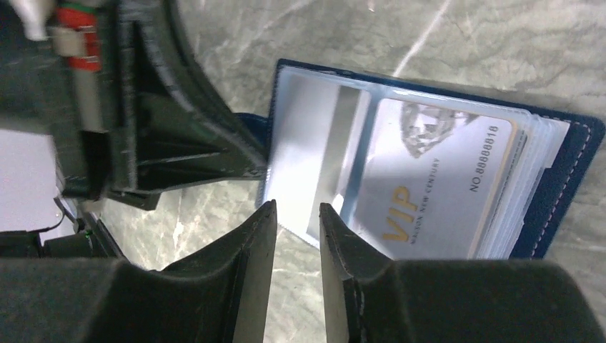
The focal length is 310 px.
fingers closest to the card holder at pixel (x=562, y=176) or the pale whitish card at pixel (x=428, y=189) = pale whitish card
